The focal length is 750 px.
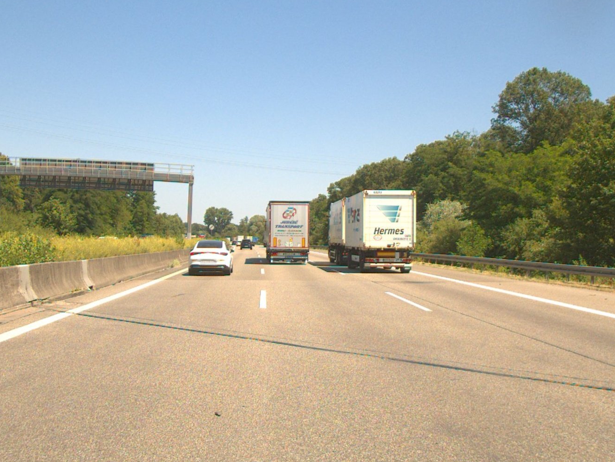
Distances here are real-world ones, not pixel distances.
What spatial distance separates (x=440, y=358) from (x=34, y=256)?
11.9m

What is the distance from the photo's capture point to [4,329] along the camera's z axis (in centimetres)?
1194

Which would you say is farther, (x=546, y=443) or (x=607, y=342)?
(x=607, y=342)

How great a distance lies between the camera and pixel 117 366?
8688 mm

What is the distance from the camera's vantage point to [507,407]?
6.95 meters

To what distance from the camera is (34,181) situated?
74776 mm

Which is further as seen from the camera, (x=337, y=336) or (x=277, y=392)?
(x=337, y=336)

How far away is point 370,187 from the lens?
115ft

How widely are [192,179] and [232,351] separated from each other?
215ft

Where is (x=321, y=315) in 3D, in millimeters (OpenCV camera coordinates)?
(266, 1610, 15075)

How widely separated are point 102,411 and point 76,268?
15159mm

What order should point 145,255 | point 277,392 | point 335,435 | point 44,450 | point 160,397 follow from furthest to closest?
point 145,255
point 277,392
point 160,397
point 335,435
point 44,450

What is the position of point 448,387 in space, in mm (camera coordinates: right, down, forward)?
(1459, 1542, 7873)

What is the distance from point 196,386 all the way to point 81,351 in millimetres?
2943

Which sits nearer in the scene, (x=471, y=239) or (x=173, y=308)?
(x=173, y=308)

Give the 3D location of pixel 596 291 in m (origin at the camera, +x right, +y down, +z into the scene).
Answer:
(8.15, 1.64, 21.66)

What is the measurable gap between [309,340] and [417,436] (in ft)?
18.5

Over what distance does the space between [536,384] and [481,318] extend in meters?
7.14

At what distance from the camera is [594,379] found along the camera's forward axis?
27.6ft

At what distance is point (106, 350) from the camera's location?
1001 centimetres

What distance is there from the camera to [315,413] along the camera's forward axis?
661cm

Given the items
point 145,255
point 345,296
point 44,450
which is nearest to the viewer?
point 44,450

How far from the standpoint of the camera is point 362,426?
243 inches
